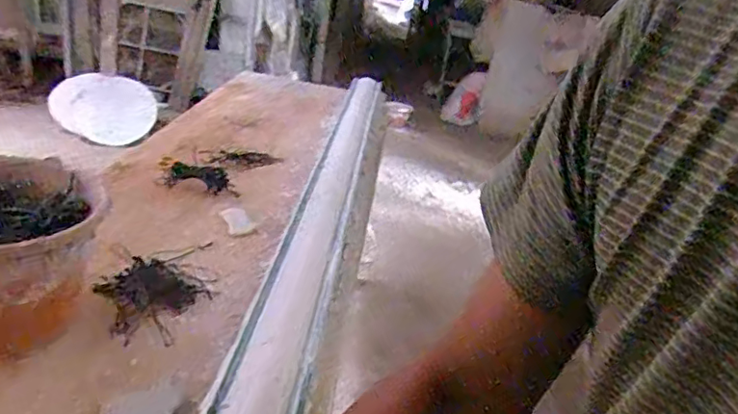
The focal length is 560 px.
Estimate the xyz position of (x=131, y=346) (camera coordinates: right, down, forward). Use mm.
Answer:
(-334, 196, 786)

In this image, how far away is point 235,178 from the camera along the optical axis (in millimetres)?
1347

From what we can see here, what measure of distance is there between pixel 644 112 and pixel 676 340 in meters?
0.103

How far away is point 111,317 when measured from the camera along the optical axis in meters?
0.823

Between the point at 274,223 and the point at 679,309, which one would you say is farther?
the point at 274,223

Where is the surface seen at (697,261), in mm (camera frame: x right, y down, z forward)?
(132, 22, 225)

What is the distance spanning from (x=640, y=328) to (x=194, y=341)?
0.706m

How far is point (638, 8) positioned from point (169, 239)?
3.107 ft

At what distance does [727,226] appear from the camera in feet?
0.704

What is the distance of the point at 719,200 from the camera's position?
21.8 cm

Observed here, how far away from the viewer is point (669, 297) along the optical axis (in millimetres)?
237

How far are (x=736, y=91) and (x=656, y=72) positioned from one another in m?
0.039

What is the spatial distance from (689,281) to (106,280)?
2.830ft

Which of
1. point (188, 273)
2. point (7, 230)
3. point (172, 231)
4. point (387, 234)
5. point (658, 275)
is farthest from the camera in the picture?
point (387, 234)

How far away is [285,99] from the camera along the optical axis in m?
2.126

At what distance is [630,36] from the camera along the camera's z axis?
27.1 cm

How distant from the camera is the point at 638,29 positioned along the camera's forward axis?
0.880 ft

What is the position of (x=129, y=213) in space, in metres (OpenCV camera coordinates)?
(-0.475, 0.012, 1.108)

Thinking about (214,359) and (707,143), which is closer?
(707,143)

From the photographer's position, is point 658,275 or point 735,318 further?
point 658,275

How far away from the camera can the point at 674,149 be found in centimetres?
24.1

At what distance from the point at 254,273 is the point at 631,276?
822mm

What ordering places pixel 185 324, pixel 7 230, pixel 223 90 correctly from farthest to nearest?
pixel 223 90, pixel 185 324, pixel 7 230
